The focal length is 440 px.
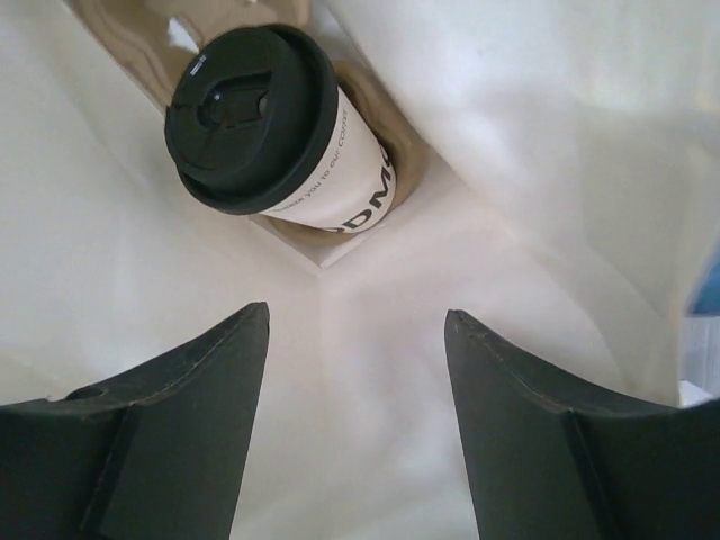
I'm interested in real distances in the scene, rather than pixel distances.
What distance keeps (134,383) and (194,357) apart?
0.016m

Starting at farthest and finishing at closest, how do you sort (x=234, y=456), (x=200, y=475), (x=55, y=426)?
(x=234, y=456)
(x=200, y=475)
(x=55, y=426)

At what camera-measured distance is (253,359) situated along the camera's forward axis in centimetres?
13.7

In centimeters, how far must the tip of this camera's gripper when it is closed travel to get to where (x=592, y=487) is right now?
9.6

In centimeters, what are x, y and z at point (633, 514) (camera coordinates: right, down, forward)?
(3.3, 3.0, 5.4)

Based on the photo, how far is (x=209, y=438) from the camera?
0.097 m

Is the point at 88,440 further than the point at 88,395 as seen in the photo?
No

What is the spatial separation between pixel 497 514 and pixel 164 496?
68 mm

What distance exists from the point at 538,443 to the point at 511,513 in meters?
0.024

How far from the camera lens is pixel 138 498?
0.069m

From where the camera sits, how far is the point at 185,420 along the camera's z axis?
84mm

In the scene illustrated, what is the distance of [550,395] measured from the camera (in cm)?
7.8

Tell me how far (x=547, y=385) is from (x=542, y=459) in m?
0.017

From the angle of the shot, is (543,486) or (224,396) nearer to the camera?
(543,486)

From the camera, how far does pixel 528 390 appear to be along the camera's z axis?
8.1 centimetres

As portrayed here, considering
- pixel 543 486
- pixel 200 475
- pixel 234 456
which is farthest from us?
pixel 234 456

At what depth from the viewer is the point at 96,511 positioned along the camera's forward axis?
6.1 cm

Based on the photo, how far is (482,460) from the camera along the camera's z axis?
0.350 feet

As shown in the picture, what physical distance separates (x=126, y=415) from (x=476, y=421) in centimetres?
8.1

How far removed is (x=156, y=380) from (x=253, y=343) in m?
0.051

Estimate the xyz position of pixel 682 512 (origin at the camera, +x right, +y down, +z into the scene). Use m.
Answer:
(0.034, 0.025, 0.046)

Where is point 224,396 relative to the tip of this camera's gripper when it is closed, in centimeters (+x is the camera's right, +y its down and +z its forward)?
(-3.1, 1.3, -4.2)

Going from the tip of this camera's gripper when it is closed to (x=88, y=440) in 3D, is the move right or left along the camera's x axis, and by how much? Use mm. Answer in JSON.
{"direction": "left", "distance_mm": 31}

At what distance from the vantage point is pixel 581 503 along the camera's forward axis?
0.209 feet

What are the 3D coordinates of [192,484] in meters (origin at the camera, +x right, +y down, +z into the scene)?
(-0.034, 0.043, 0.088)

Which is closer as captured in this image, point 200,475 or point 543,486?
point 543,486
